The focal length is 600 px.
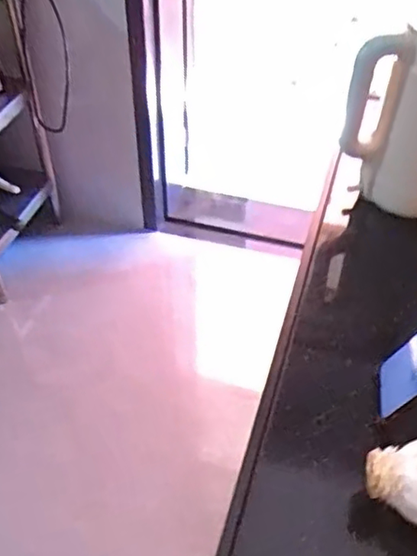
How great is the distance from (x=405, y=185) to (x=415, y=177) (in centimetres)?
1.7

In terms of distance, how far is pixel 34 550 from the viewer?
1378 mm

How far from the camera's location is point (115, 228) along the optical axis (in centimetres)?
217.4

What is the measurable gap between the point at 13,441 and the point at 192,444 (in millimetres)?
492

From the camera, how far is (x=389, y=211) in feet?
2.712

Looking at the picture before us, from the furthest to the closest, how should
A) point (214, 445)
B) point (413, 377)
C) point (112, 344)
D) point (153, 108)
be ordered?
point (153, 108)
point (112, 344)
point (214, 445)
point (413, 377)

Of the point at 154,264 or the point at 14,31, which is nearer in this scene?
the point at 14,31

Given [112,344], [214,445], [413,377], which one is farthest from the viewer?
[112,344]

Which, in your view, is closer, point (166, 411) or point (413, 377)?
point (413, 377)

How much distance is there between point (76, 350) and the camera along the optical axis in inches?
67.63

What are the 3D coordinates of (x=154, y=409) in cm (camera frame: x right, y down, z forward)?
(-14.5, 35.6, 158.0)

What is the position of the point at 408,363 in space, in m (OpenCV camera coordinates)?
(0.192, 0.082, 0.564)

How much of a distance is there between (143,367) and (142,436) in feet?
0.690

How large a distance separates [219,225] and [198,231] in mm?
78

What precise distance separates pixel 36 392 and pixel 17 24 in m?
0.940

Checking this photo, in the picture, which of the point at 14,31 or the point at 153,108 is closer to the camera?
the point at 14,31

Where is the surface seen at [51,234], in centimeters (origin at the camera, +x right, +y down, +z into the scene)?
(-54.6, -14.4, 212.7)

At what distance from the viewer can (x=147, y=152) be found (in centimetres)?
213.5

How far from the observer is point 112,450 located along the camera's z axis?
1.531 meters

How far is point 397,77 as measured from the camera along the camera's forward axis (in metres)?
0.728

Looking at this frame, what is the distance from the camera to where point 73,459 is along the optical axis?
1523mm

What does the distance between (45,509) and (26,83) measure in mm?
1133

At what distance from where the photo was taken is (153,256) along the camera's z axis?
6.289ft
